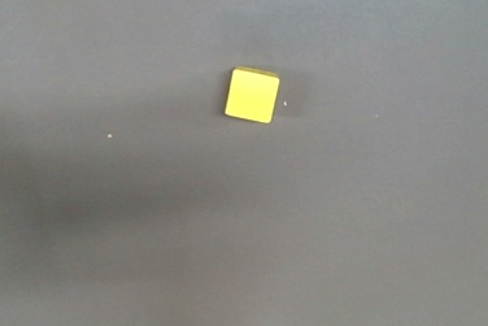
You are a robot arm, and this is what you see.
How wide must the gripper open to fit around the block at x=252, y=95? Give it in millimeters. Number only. 54
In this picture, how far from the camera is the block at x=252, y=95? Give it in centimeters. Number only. 53.3
